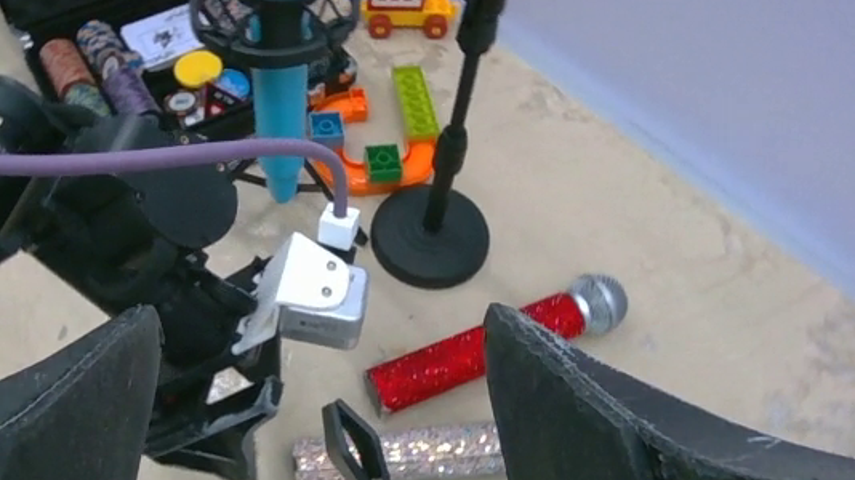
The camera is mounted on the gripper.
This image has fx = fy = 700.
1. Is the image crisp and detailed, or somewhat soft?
Somewhat soft
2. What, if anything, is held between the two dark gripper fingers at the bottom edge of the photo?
The gripper is open and does not appear to be holding anything.
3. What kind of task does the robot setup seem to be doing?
Handling objects on a tabletop
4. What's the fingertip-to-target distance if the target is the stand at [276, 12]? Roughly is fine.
Around 26 cm.
